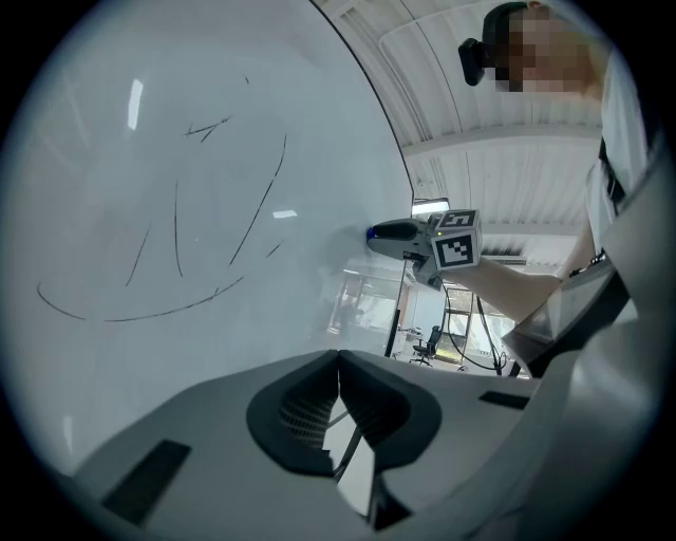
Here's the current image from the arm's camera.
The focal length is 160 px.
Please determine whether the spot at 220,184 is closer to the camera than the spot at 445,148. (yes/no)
yes
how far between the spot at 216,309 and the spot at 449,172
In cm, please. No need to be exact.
263 cm
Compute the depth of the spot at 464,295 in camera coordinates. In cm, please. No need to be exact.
473 cm
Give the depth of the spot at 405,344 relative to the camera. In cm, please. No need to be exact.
471 cm
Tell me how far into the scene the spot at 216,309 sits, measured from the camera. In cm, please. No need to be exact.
13 cm
